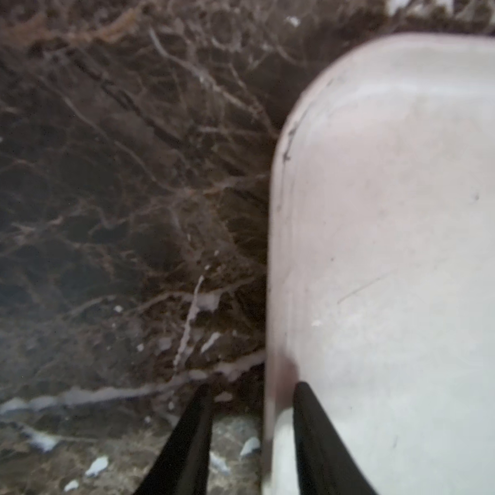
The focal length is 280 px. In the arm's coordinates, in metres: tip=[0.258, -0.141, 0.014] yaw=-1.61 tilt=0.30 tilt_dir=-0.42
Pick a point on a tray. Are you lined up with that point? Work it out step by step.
Tray: pixel (461, 257)
Where the gripper would land: (246, 390)
Gap right in the picture ≈ 0.071 m
Gap up in the picture ≈ 0.044 m
Picture right, in the arm's axes = (cos(yaw), sin(yaw)) = (cos(-1.61), sin(-1.61)) = (-0.039, -0.999)
Picture up, in the arm's axes = (-sin(yaw), cos(yaw)) = (0.999, -0.039)
Move = gap right · picture right + gap up · picture up = 0.071 · (-0.039, -0.999) + 0.044 · (0.999, -0.039) = (0.041, -0.073) m
New position = tip + move = (0.258, -0.141) + (0.041, -0.073) = (0.299, -0.214) m
Distance to move = √(0.041² + (-0.073)²) = 0.084 m
Lined up (within 0.02 m)? 0.084 ≥ 0.02, so no
